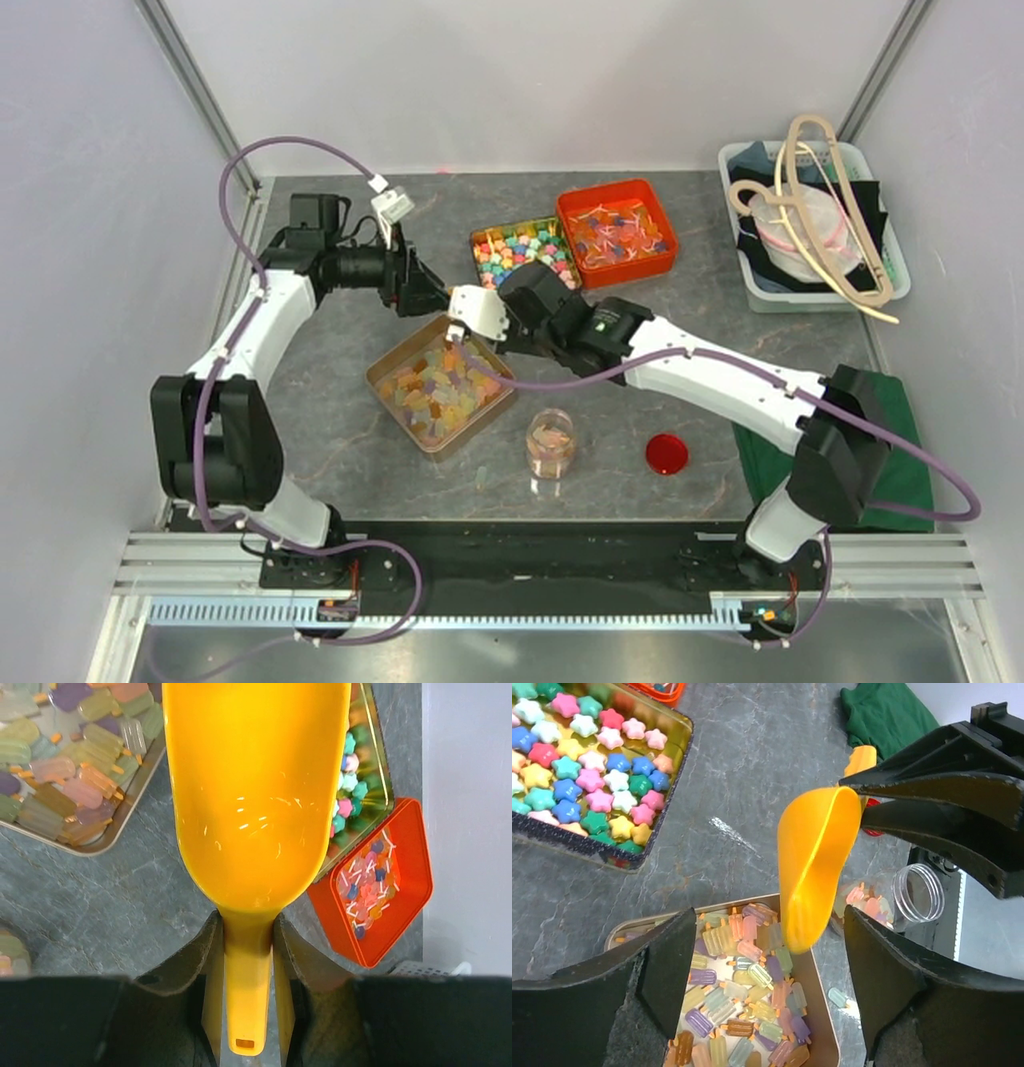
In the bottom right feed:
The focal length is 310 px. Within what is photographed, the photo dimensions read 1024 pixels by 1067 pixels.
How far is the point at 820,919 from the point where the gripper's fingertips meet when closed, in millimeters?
37

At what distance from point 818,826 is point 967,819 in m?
0.106

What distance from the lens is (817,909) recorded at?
17.5 centimetres

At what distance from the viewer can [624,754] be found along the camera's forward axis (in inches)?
13.12

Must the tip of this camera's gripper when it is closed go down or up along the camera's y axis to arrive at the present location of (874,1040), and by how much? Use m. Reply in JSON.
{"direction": "down", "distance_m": 0.038}

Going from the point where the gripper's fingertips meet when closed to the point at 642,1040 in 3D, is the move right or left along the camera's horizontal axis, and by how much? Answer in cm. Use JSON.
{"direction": "left", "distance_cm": 3.6}

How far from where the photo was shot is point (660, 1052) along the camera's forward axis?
105mm

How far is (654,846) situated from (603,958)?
0.259 meters

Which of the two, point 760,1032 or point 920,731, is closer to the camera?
point 760,1032

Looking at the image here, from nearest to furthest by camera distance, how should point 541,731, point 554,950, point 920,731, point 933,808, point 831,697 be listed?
point 933,808 → point 554,950 → point 541,731 → point 831,697 → point 920,731

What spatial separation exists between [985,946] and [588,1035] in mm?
675

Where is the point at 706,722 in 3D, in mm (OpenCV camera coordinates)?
(-87, -202, 410)

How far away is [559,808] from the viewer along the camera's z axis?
0.282m

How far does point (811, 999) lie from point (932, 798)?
0.785 feet

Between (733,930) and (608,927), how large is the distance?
0.120 m

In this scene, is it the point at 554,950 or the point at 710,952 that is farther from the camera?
the point at 710,952

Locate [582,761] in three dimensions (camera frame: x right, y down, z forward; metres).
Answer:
(-0.186, -0.113, 0.304)

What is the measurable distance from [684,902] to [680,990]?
21.3 centimetres

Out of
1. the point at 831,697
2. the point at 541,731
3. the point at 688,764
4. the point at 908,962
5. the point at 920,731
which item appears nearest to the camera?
the point at 908,962

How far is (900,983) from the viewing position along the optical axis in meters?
0.085

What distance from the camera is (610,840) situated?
0.975 ft

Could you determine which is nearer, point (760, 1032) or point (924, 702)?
point (760, 1032)

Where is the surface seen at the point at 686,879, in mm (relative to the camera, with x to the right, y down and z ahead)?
(-92, 4, 338)

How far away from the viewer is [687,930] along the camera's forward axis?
0.136 metres

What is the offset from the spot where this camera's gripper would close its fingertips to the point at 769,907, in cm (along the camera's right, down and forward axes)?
(-0.2, 1.9, 22.2)

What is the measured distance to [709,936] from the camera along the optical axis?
32.3 centimetres

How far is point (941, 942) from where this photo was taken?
0.513 meters
